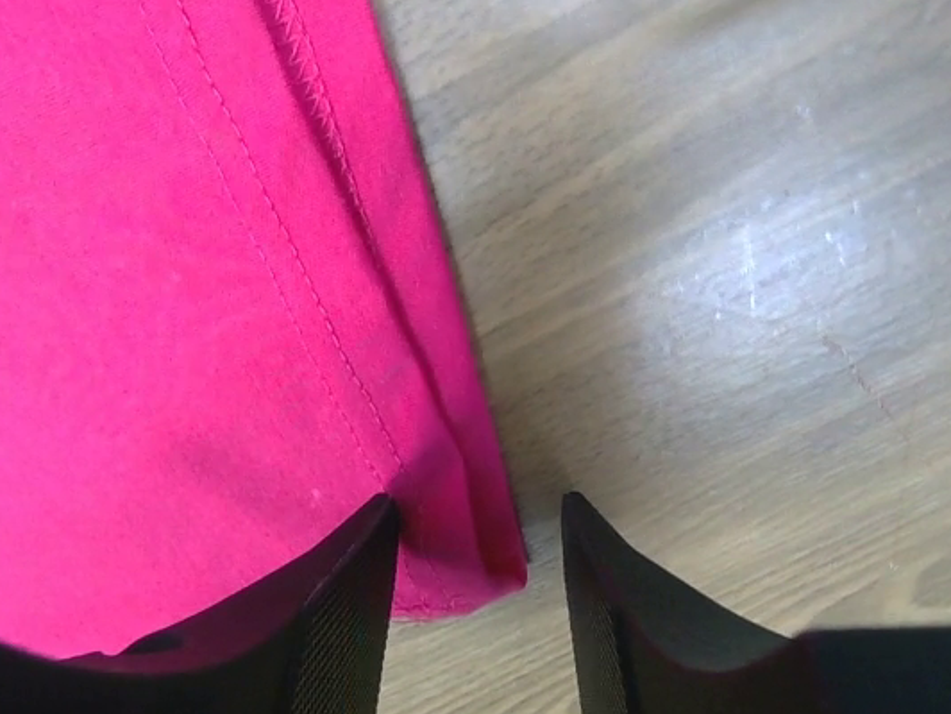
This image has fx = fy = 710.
Q: Is the gripper lined up with the crimson cloth at column 199, row 342 to within 0.03 meters?
A: Nope.
Q: i need the depth for the crimson cloth at column 199, row 342
Give it in m. No need to be exact. Tell me briefly.
A: Roughly 0.14 meters.
